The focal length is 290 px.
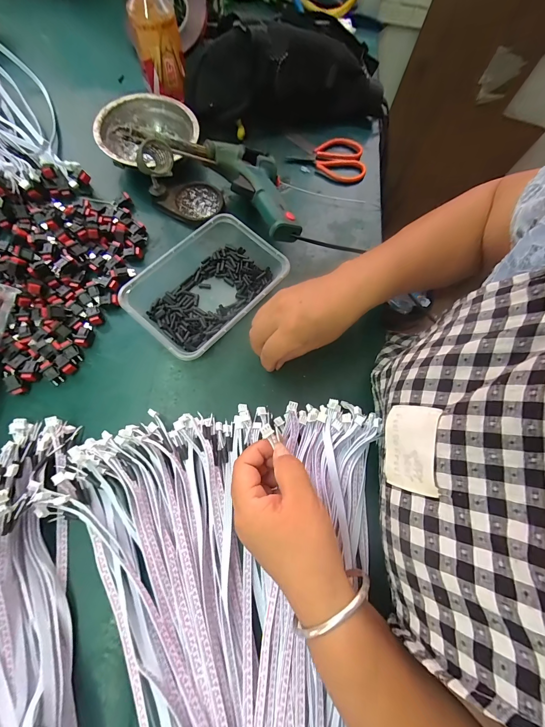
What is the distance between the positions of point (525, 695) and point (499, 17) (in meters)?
0.827

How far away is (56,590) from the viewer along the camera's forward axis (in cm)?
24.1

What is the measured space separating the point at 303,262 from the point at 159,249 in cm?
18.3

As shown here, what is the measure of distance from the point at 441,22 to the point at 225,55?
1.085 ft

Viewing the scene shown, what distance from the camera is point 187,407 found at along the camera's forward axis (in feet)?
1.007

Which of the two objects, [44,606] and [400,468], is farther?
[44,606]

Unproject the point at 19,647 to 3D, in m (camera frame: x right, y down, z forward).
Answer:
(-0.193, 0.216, 0.220)

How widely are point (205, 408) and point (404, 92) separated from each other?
69.7 cm

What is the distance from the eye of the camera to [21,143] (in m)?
0.366

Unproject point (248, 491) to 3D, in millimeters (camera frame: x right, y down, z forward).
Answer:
(-18, 94, 212)

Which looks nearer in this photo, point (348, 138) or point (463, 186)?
point (348, 138)

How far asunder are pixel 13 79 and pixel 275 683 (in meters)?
0.751

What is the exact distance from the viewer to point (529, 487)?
0.156 m

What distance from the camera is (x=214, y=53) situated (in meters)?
0.371

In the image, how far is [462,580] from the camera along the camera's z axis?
0.159 m

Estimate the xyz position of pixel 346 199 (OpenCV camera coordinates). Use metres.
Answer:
(0.102, -0.228, 0.401)

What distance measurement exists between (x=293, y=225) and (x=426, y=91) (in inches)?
20.57

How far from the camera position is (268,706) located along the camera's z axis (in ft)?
0.708

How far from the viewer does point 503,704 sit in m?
0.136

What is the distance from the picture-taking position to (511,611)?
0.461ft

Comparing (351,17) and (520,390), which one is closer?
(520,390)

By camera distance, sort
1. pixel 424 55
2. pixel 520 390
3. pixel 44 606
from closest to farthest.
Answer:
1. pixel 520 390
2. pixel 44 606
3. pixel 424 55

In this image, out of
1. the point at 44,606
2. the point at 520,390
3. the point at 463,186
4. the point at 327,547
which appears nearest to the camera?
the point at 520,390
